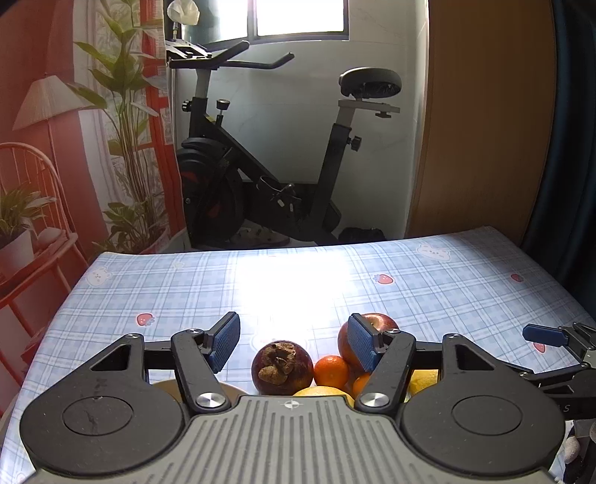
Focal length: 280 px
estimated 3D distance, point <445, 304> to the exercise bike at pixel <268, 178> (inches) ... 27
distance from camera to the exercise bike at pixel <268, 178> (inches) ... 35
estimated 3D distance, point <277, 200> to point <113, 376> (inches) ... 32
